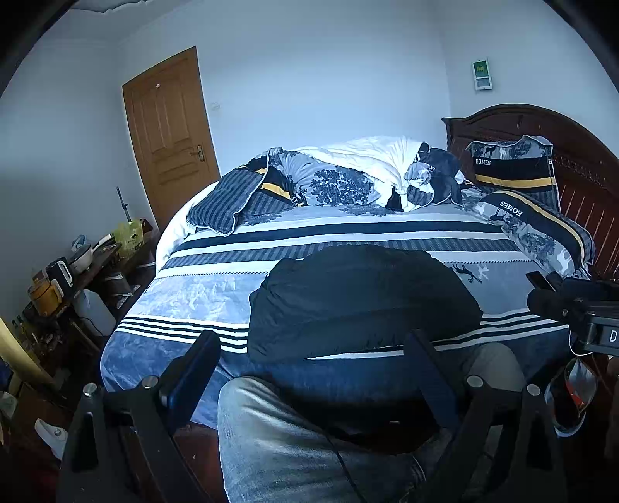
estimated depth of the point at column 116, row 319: 123 centimeters
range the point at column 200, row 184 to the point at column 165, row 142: 66 centimeters
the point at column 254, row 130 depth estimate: 195 centimeters
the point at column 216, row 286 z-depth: 75 centimeters
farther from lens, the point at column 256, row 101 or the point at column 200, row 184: The point at column 200, row 184
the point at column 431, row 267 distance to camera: 57 centimeters
